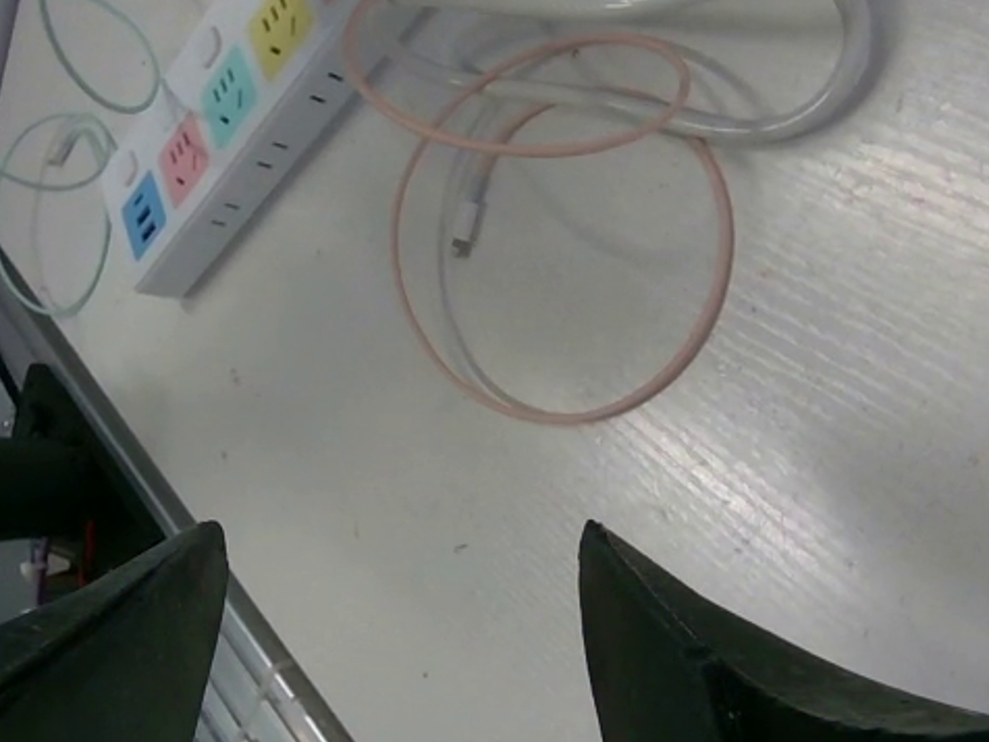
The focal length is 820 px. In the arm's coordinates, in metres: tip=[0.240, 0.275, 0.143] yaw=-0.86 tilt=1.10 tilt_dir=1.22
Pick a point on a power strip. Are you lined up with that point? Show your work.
Power strip: pixel (256, 73)
Going straight down, the gripper lands at: (719, 509)
Gap right in the image ≈ -0.185 m
Gap up in the image ≈ 0.178 m
Image right, in the arm's axes = (cos(yaw), sin(yaw)) = (cos(-0.86), sin(-0.86)) = (0.652, -0.758)
Image up, in the arm's axes = (-sin(yaw), cos(yaw)) = (0.758, 0.652)
Move = gap right × image right + gap up × image up = -0.185 × (0.652, -0.758) + 0.178 × (0.758, 0.652) = (0.014, 0.256) m
Goal = tip + move = (0.240, 0.275) + (0.014, 0.256) = (0.254, 0.531) m
Distance to move = √(0.014² + 0.256²) = 0.256 m
Lined up (within 0.02 m)? 0.256 ≥ 0.02, so no
